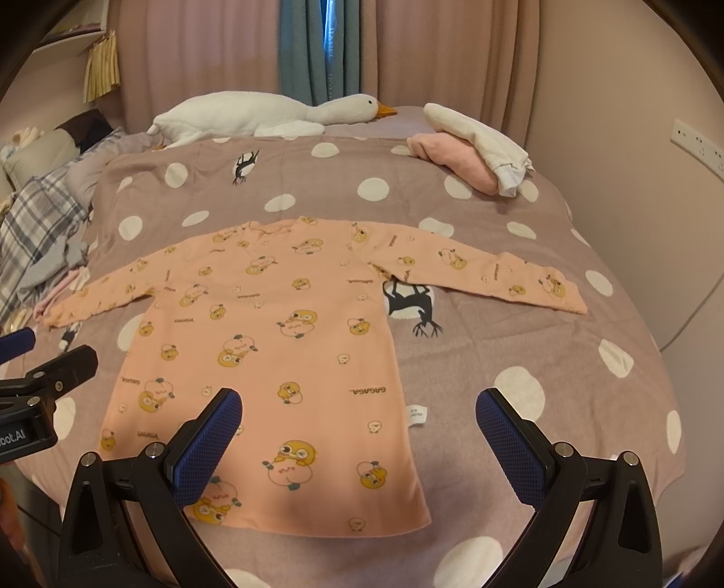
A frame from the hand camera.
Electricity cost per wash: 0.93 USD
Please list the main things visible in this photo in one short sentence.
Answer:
A long-sleeved garment, a bed with a spotted cover, a plush bird, curtains, a wall socket strip and black gripper jaws are visible.
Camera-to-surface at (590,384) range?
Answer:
Approximately 255 mm.
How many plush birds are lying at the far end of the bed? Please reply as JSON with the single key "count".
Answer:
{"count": 1}
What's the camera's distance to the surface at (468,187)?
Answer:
Approximately 554 mm.
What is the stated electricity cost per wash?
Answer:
0.93 USD per wash
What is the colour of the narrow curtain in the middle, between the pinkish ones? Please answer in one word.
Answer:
Teal
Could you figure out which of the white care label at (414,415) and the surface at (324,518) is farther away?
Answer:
The white care label at (414,415).
